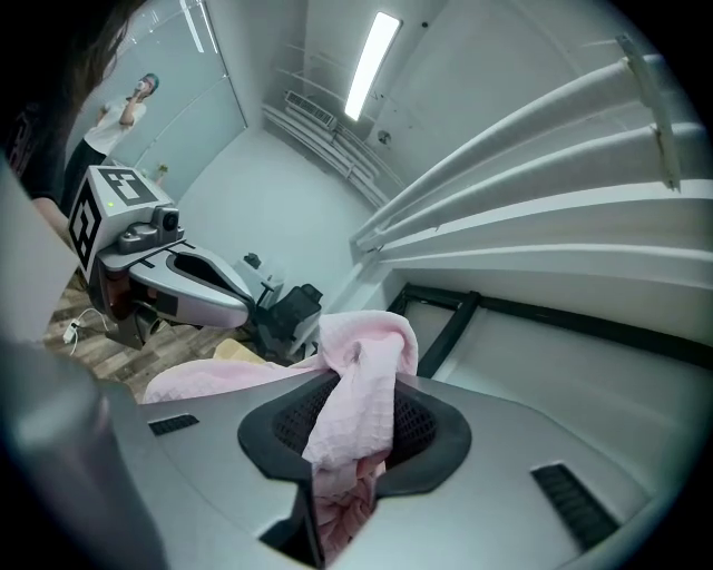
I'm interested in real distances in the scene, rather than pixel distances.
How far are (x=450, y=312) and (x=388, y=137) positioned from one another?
6.763ft

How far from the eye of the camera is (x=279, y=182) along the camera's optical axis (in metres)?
2.33

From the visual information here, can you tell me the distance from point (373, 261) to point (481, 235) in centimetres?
180.2

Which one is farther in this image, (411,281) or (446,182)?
(411,281)

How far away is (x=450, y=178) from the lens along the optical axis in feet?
2.27

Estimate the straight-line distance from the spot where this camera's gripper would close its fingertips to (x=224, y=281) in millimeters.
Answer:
121

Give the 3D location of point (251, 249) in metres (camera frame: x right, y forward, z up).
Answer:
(-1.693, 2.351, 0.606)

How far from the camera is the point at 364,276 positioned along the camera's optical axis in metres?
2.57

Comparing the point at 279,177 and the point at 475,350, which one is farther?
the point at 279,177

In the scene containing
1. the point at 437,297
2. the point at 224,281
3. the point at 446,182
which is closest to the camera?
the point at 224,281

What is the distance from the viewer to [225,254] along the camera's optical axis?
2229mm

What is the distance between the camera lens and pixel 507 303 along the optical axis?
0.82 meters

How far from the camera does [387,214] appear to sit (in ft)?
4.61

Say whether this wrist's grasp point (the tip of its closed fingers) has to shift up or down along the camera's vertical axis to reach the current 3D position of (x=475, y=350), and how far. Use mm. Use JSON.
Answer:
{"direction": "down", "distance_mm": 336}

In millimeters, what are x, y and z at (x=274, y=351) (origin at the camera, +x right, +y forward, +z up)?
(-487, 882, -367)

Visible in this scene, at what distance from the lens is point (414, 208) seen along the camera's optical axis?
222.7 cm

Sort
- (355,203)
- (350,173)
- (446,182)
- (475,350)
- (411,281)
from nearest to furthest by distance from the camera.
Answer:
(446,182) < (475,350) < (411,281) < (350,173) < (355,203)

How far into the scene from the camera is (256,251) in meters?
2.38

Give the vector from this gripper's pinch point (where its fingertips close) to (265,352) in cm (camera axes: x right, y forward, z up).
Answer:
(-52.1, 74.3, -31.3)

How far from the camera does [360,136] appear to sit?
2094mm

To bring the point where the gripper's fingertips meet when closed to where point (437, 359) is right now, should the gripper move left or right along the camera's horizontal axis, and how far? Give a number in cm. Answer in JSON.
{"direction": "right", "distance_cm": 51.8}

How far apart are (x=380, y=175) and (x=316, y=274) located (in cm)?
194.7

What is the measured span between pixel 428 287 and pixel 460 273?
617mm

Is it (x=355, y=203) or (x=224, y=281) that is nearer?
(x=224, y=281)

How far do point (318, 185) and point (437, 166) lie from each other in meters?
2.42

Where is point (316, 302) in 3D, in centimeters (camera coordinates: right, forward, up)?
(-58.4, 231.3, -19.9)

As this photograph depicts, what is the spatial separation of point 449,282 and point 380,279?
2.917ft
